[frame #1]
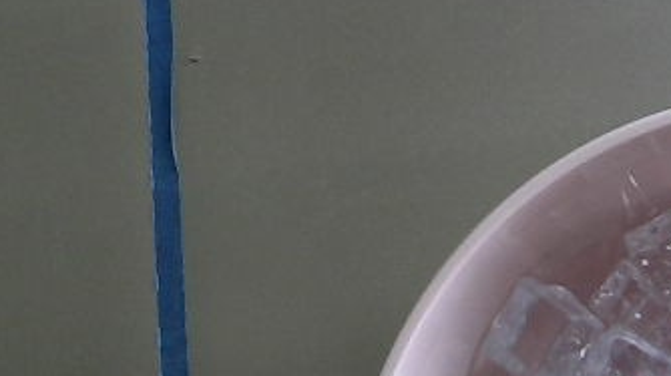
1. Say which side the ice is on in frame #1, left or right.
Right
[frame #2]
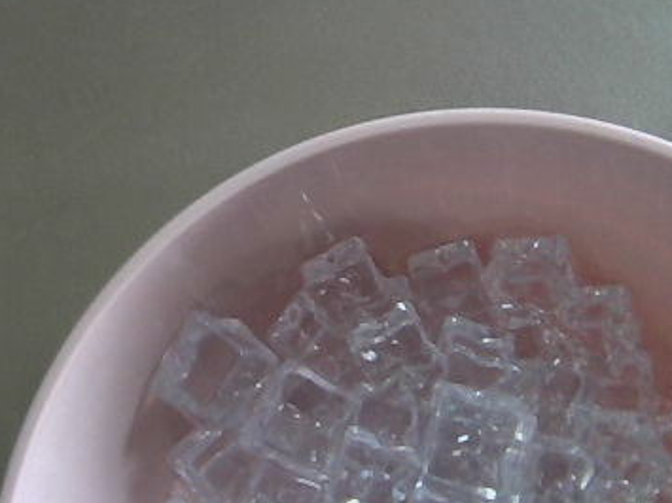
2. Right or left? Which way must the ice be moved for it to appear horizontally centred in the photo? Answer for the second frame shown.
Right
